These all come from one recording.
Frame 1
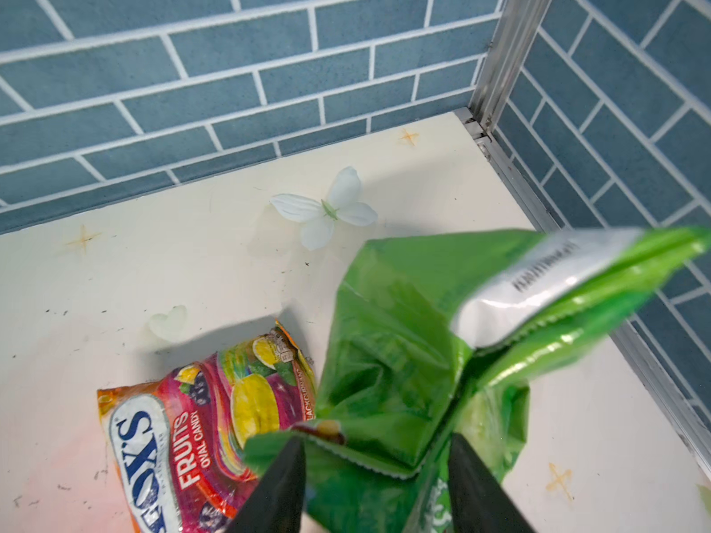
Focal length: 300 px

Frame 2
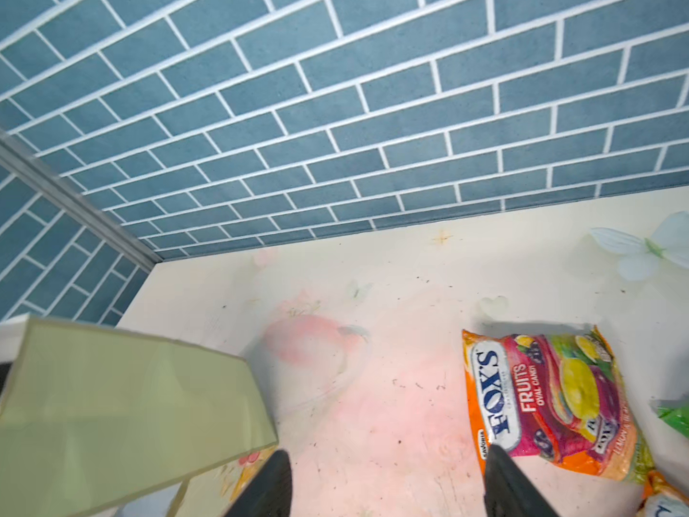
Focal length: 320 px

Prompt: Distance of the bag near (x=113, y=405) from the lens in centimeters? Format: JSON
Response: {"estimate_cm": 24.2}

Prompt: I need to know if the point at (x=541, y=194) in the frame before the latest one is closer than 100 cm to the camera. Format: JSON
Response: {"estimate": true}

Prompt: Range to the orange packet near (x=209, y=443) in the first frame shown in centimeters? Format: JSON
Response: {"estimate_cm": 19.9}

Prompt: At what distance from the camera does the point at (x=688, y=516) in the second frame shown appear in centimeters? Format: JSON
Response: {"estimate_cm": 18.4}

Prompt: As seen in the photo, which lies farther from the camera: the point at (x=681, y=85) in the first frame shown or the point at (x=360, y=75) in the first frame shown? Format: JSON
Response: {"estimate": "point at (x=360, y=75) in the first frame shown"}

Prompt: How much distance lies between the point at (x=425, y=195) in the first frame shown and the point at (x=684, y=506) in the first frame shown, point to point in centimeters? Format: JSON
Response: {"estimate_cm": 34.4}

